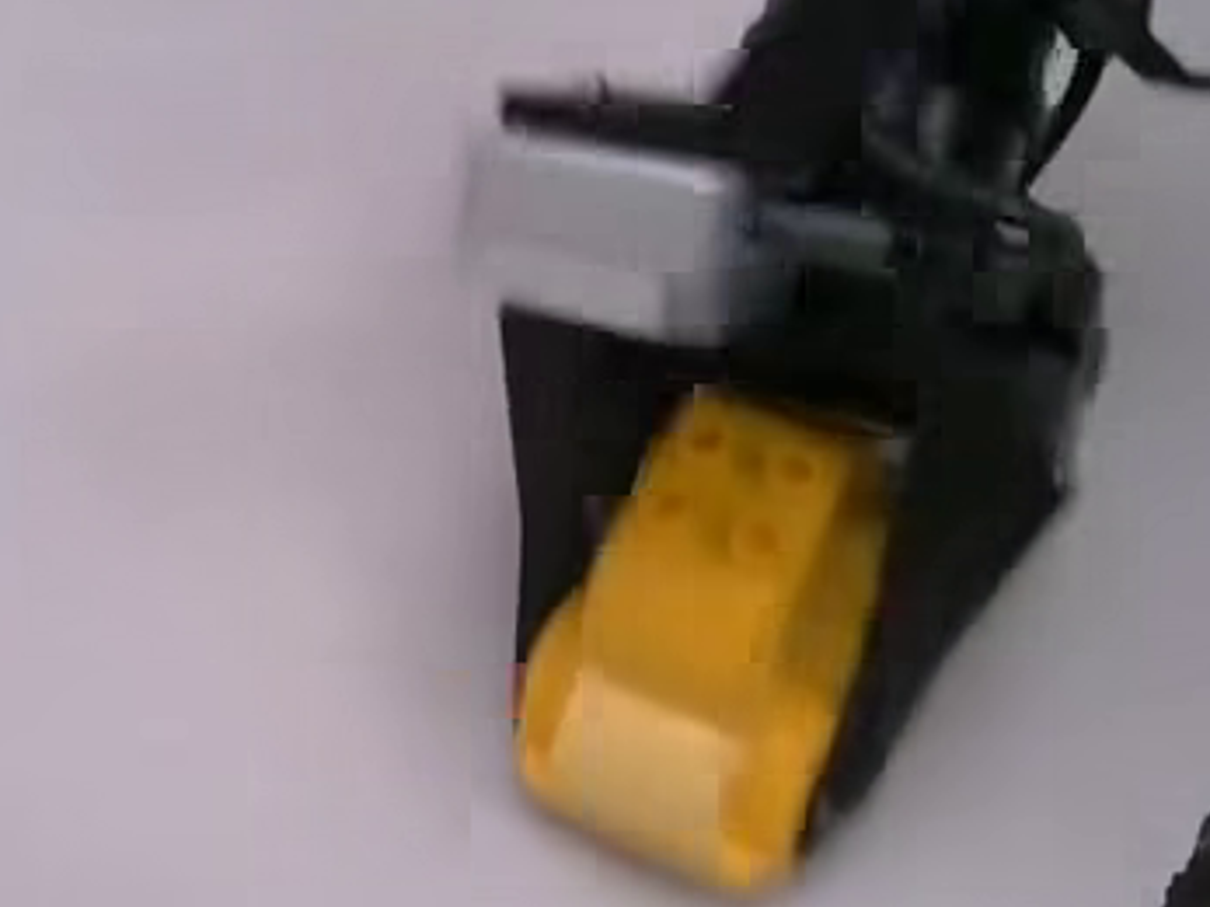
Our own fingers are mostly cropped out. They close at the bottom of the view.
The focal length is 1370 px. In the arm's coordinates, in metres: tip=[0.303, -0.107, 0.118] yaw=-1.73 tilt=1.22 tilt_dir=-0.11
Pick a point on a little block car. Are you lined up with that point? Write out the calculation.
Little block car: at (737, 559)
Where the gripper would land if lowered vertically: below the picture
Offset right in the picture ≈ 0.026 m
Offset up in the picture ≈ 0.102 m
Picture right, in the arm's axes = (cos(yaw), sin(yaw)) = (cos(-1.73), sin(-1.73)) = (-0.159, -0.987)
Picture up, in the arm's axes = (-sin(yaw), cos(yaw)) = (0.987, -0.159)
Move = offset right * picture right + offset up * picture up = 0.026 * (-0.159, -0.987) + 0.102 * (0.987, -0.159) = (0.097, -0.042) m
Goal = tip + move = (0.303, -0.107) + (0.097, -0.042) = (0.400, -0.149) m
Distance to move = sqrt(0.097^2 + (-0.042)^2) = 0.106 m
Lined up (within 0.02 m)? 0.106 >= 0.02, so no
